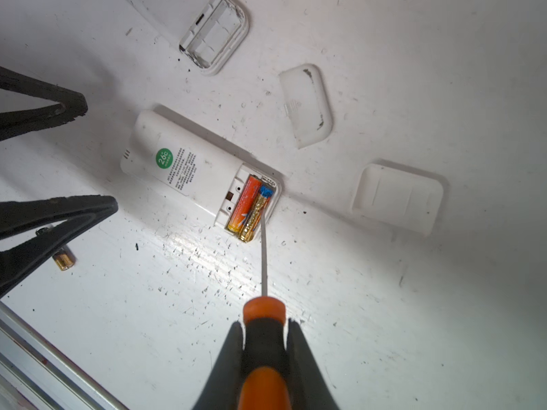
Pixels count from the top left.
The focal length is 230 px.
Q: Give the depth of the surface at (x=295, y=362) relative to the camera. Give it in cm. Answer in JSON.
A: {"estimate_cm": 6.4}
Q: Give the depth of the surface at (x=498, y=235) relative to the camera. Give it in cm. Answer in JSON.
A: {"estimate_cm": 16.3}
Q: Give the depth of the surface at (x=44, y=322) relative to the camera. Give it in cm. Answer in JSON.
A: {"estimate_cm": 22.2}
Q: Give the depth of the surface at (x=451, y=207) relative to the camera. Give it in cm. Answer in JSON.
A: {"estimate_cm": 16.6}
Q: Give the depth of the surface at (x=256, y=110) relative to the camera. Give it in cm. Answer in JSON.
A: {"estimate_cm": 18.2}
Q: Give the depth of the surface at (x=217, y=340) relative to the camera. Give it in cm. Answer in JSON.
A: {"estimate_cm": 19.7}
